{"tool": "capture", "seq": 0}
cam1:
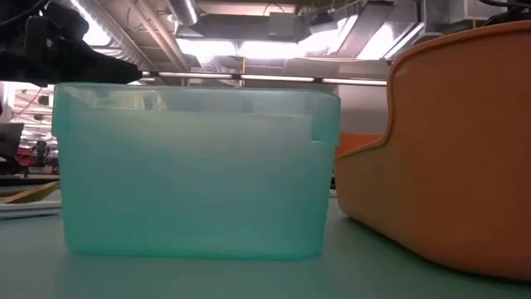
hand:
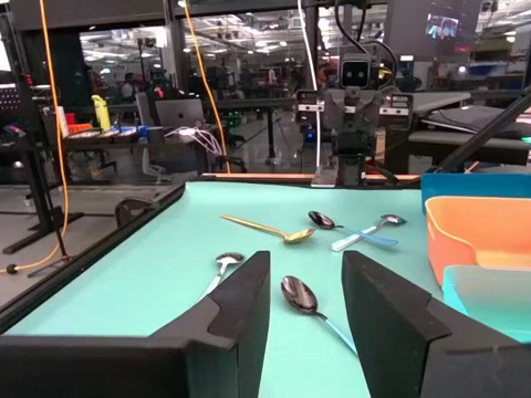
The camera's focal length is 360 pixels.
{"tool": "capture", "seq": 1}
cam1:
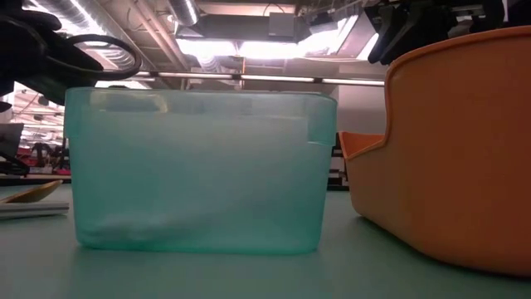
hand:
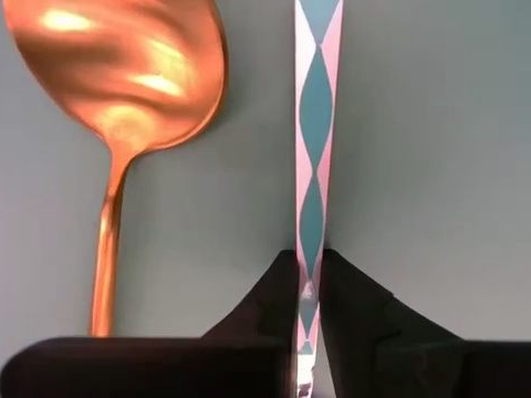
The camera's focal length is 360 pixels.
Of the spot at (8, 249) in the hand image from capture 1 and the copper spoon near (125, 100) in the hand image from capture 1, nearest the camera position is the copper spoon near (125, 100) in the hand image from capture 1.
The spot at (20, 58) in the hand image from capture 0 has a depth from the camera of seven feet.
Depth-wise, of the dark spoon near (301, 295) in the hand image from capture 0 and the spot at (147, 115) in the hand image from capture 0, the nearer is the dark spoon near (301, 295) in the hand image from capture 0.
